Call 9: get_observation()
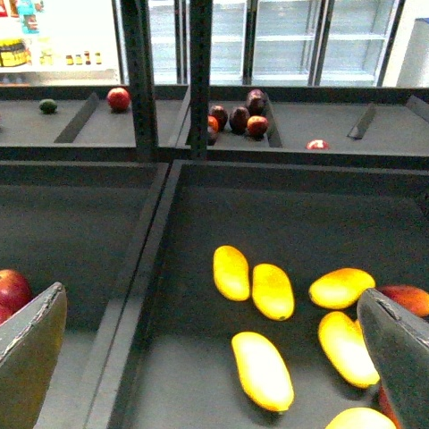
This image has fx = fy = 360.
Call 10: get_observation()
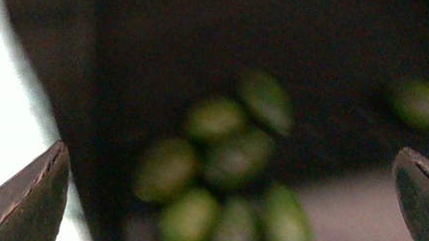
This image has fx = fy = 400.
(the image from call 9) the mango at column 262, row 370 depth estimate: 0.462 m
